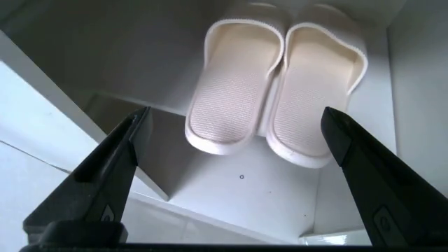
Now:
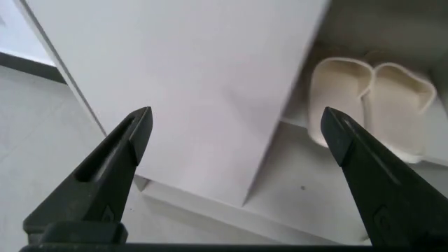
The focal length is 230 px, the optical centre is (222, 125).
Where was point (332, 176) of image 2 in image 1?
[280, 162]
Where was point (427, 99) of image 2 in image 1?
[359, 71]
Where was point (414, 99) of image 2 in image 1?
[348, 71]
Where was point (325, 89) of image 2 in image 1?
[224, 64]
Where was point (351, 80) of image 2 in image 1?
[264, 48]
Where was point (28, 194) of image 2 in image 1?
out of view
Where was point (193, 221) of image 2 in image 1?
[135, 211]
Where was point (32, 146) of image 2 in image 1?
out of view
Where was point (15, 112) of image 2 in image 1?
out of view
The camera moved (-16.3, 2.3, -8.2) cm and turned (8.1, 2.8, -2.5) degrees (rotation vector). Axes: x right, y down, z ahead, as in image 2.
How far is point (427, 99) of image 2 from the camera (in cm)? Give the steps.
Same point in image 1: (359, 71)
Lens distortion: small
Without the rotation = (359, 71) rotated by (-8.1, -2.8, 2.5) degrees = (343, 111)
Disparity in x = 343 - 427 = -84 px
Pixels from centre = 343 - 222 = 121 px
Depth = (focal length × move right - pixels from centre × move ahead) / disparity = (230 × (-16.3) - 121 × (-8.2)) / (-84) = (-3749 - (-992.2)) / (-84) = -2756.8 / (-84) = 32.8 cm
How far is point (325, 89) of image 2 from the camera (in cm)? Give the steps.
Same point in image 1: (224, 64)
Lens distortion: small
Without the rotation = (224, 64) rotated by (-8.1, -2.8, 2.5) degrees = (215, 98)
Disparity in x = 215 - 325 = -110 px
Pixels from centre = 215 - 222 = -7 px
Depth = (focal length × move right - pixels from centre × move ahead) / disparity = (230 × (-16.3) - (-7) × (-8.2)) / (-110) = (-3749 - 57.4) / (-110) = -3806.4 / (-110) = 34.6 cm
